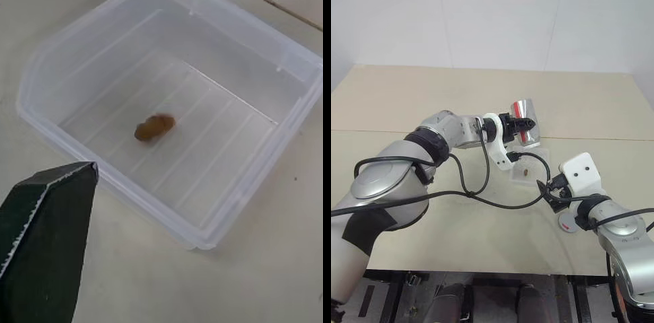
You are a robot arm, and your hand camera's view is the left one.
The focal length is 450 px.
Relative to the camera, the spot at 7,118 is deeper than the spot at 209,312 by 3.4 centimeters.
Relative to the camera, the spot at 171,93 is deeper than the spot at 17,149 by 3.1 centimeters.
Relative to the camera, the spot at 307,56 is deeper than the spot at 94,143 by 3.8 centimeters.
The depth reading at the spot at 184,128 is 22.0 centimeters.
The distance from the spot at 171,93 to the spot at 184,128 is 2.3 centimeters.
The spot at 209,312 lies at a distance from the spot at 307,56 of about 14.9 centimeters.
